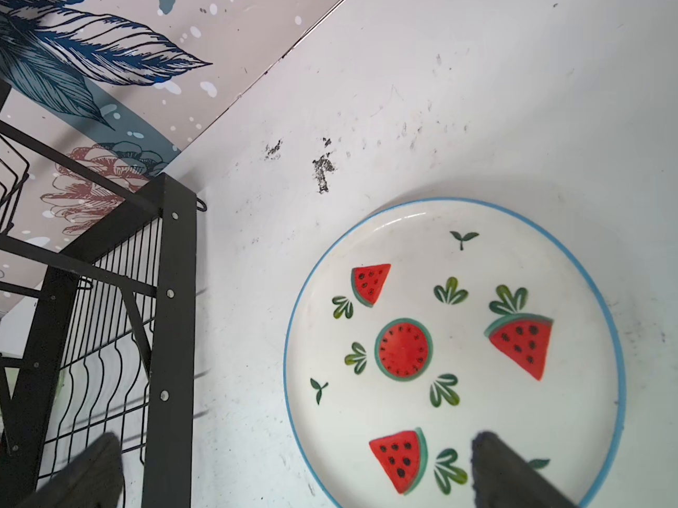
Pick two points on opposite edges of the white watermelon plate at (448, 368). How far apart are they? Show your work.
Actual size ≈ 20.3 cm
Edges: (303, 453), (600, 294)
Apparent size = sqrt((600 - 303)^2 + (453 - 294)^2) = 337 px
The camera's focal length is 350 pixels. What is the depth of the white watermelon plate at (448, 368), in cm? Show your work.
Distance from the camera = focal length * actual size / apparent size = 350 * 20.3 / 337 = 21.1 cm
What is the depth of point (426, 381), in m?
0.232
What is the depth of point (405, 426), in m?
0.229
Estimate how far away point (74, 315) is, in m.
0.537
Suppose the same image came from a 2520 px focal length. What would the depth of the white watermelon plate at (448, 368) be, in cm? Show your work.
Distance from the camera = focal length * actual size / apparent size = 2520 * 20.3 / 337 = 151.8 cm
